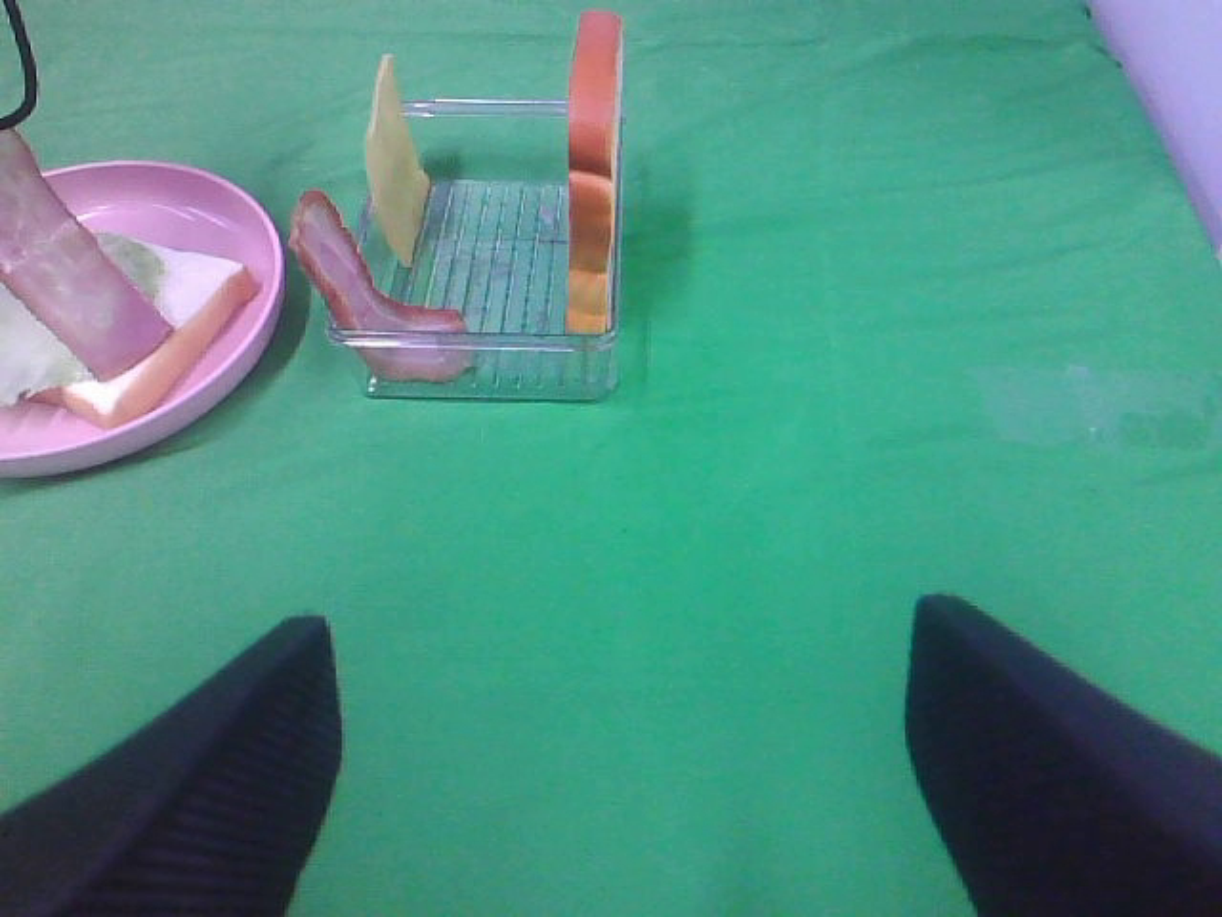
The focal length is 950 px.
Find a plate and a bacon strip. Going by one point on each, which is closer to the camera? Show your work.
Plate: at (172, 205), depth ≈ 54.5 cm
Bacon strip: at (58, 268), depth ≈ 42.5 cm
Compare the depths: 42.5 < 54.5
Closer: bacon strip
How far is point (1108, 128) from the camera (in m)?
0.61
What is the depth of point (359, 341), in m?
0.44
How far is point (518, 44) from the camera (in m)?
0.68
